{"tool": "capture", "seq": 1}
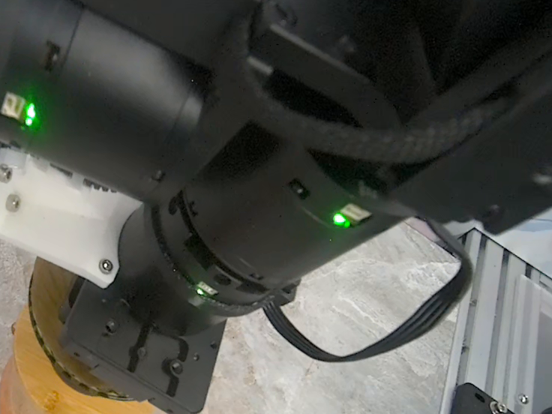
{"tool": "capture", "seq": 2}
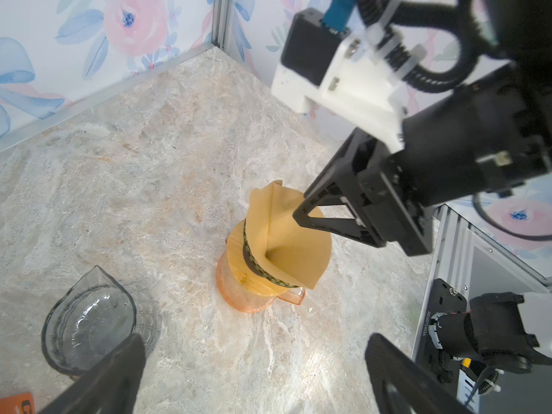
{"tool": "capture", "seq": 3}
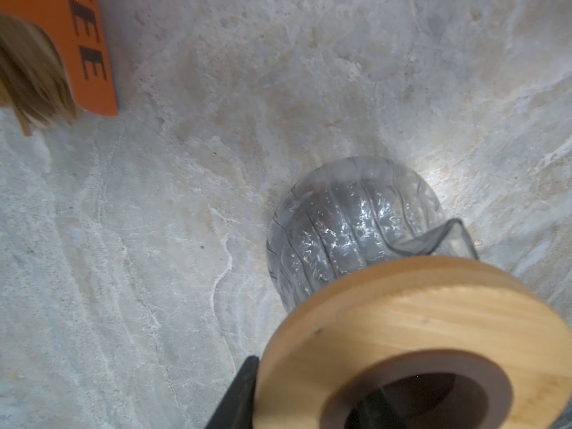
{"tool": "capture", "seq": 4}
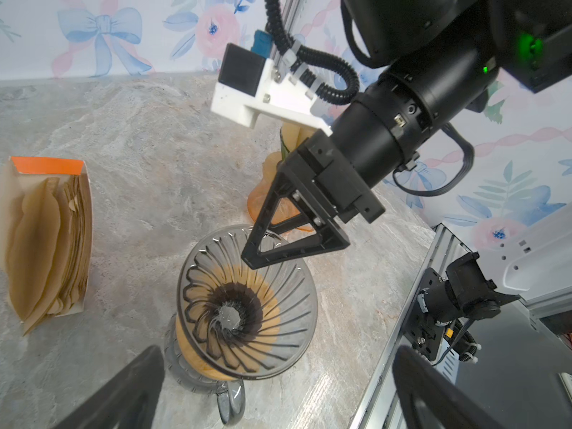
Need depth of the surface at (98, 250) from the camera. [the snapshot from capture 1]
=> Estimated at 196 millimeters.
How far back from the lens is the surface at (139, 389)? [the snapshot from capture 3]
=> About 246 millimeters from the camera.
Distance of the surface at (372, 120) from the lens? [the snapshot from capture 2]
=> It's roughly 145 millimeters from the lens.
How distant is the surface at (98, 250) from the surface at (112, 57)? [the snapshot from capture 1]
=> Somewhere around 103 millimeters.
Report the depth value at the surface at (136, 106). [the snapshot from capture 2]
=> It's roughly 447 millimeters from the lens.
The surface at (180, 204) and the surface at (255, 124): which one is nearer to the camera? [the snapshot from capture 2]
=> the surface at (180, 204)
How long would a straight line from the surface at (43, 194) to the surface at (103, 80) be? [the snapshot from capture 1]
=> Just about 99 millimeters.
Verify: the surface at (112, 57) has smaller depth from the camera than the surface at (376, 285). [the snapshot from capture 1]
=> Yes
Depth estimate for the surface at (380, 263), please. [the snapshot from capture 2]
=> 474 millimeters, roughly.
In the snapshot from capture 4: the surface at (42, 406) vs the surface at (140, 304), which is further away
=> The surface at (140, 304) is further away.
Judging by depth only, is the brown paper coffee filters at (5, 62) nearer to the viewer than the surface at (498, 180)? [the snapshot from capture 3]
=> Yes
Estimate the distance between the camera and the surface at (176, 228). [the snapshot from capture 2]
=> It's roughly 367 millimeters from the lens.
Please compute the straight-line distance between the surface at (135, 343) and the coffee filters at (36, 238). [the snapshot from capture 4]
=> Around 144 millimeters.
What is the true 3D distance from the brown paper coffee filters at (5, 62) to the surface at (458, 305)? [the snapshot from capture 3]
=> It comes to 155 millimeters.
